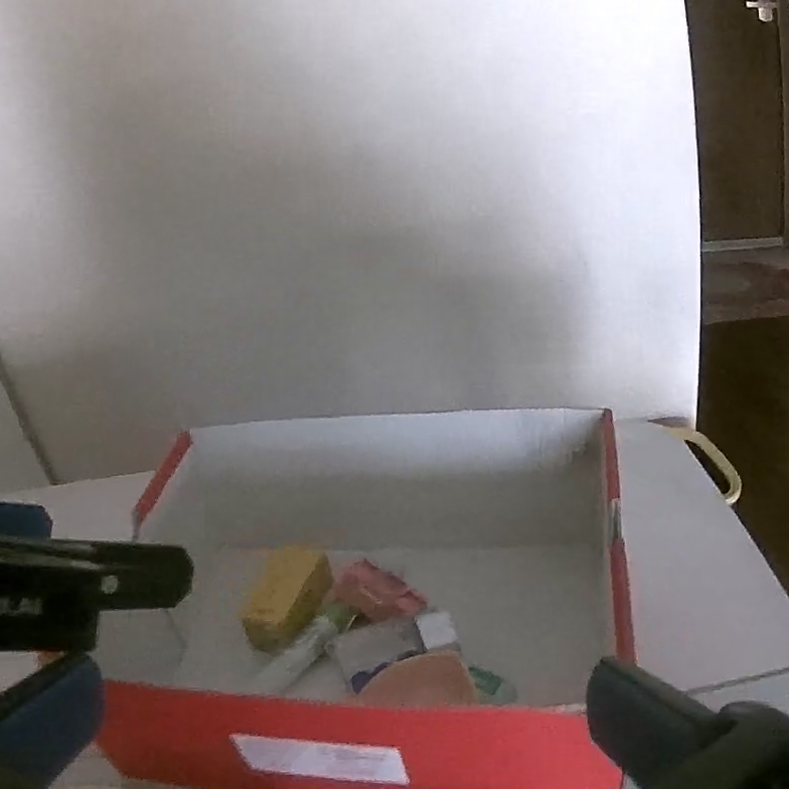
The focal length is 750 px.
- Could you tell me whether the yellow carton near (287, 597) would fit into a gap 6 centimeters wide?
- yes
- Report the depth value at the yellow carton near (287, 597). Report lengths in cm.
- approx. 44.4 centimeters
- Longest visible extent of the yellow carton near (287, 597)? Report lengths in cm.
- approx. 7.1 centimeters
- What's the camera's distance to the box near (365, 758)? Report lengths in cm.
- approx. 31.0 centimeters
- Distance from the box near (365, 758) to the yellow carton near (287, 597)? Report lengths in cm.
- approx. 15.0 centimeters
